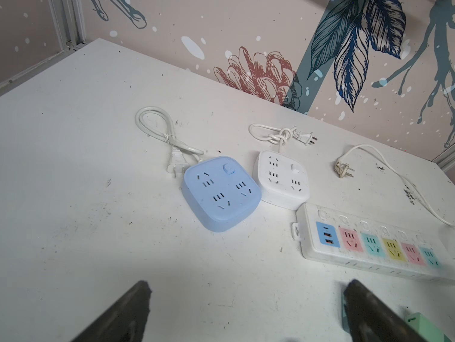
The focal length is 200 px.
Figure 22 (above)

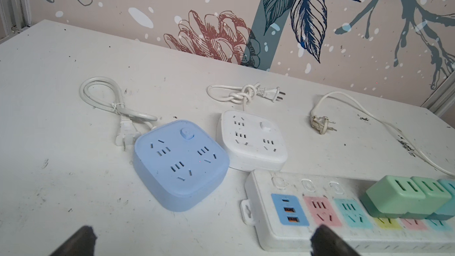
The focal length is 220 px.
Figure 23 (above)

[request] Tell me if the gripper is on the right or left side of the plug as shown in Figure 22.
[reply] Left
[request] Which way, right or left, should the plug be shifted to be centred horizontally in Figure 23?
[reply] Right
